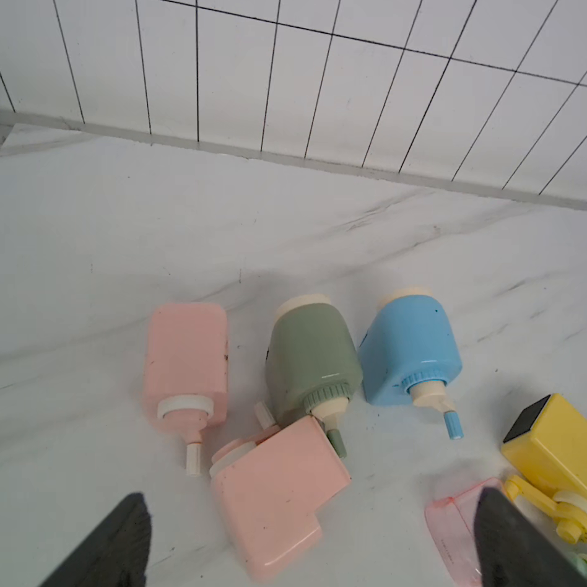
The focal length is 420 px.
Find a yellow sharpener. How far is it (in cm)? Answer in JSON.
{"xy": [578, 466], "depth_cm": 30.9}
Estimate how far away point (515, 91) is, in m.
0.465
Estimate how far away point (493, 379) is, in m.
0.389
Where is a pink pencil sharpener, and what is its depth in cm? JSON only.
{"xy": [185, 379], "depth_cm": 25.7}
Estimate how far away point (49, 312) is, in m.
0.341
